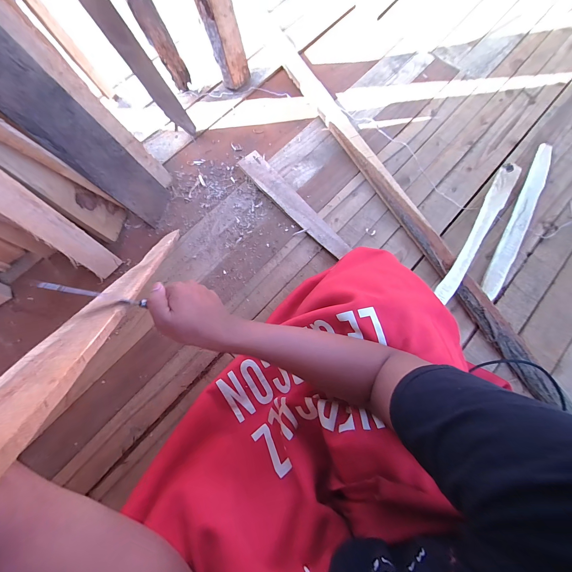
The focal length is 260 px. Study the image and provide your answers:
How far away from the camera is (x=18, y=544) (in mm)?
175

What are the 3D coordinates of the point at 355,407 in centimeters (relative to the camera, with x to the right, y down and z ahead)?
(10.4, 18.3, 39.3)

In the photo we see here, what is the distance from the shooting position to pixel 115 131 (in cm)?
53.5

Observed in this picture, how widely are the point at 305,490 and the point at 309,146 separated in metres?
0.750

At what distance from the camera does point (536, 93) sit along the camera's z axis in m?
0.762

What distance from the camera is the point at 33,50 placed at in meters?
0.401

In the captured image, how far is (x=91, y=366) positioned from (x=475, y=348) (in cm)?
83.5

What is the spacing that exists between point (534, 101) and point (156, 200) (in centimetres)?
108.5

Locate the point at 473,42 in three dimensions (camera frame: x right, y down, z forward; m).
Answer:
(0.562, -0.727, 0.785)

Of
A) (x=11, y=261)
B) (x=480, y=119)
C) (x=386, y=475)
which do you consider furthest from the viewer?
(x=480, y=119)

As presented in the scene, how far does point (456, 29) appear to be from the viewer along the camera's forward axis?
0.802 metres

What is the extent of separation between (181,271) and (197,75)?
0.617 meters

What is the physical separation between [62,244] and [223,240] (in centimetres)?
31.5

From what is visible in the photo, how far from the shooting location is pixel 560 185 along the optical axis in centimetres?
68.0

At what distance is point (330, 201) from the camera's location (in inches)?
26.03

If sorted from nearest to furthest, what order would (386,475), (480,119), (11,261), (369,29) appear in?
(386,475) < (11,261) < (480,119) < (369,29)

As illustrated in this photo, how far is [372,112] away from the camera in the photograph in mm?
734

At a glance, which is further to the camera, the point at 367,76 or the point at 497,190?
the point at 367,76

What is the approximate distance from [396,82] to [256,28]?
45.8cm

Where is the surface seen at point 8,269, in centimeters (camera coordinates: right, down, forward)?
(-63.7, -3.8, 60.2)

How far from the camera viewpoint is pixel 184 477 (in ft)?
1.178

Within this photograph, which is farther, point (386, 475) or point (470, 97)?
point (470, 97)
